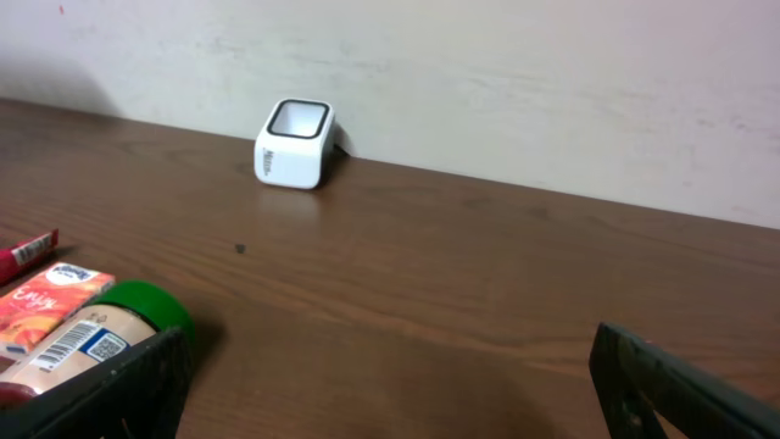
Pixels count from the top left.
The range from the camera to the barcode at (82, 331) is 21.4 cm.
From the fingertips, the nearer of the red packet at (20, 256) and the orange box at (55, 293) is the orange box.
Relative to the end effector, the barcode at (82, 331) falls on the left.
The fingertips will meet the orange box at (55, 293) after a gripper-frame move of 24.5 cm to the left, 9.9 cm down and 16.5 cm forward.
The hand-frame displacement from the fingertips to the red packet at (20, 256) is 31.1 cm to the left, 9.6 cm down and 21.3 cm forward.
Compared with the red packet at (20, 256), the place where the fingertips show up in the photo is lower.
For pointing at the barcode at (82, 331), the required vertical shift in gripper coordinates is down.
